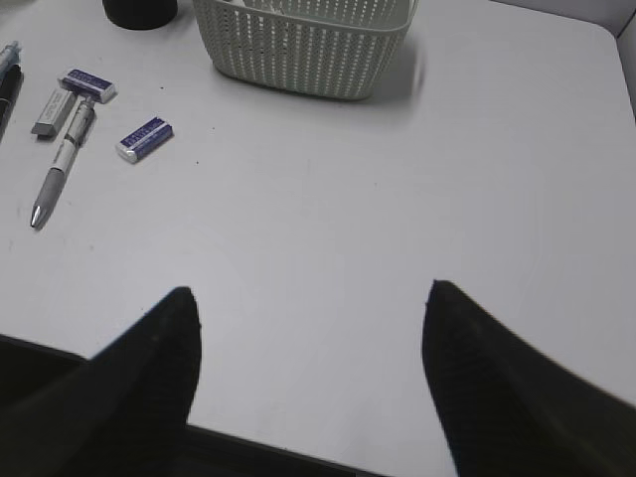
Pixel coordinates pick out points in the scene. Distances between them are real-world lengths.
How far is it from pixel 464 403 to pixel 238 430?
0.822 ft

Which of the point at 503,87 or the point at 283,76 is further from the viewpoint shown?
the point at 503,87

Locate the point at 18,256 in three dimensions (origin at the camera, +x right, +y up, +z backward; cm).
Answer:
(-22.3, -2.8, -36.5)

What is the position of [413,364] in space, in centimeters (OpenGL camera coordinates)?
(6.7, -10.3, -34.8)

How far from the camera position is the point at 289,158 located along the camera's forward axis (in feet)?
1.47

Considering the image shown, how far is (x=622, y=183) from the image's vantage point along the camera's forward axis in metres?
0.47

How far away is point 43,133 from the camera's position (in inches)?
16.70

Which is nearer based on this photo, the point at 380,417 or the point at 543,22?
the point at 380,417

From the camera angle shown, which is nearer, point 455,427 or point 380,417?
point 455,427

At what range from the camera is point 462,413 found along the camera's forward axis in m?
0.10

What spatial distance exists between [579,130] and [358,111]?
0.23 m

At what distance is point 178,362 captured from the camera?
0.10m

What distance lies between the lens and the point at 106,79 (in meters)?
0.48

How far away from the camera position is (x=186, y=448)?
1.010 feet

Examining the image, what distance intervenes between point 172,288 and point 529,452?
1.064 ft

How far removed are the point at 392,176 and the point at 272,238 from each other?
0.13 meters

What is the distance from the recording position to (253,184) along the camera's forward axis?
1.399ft
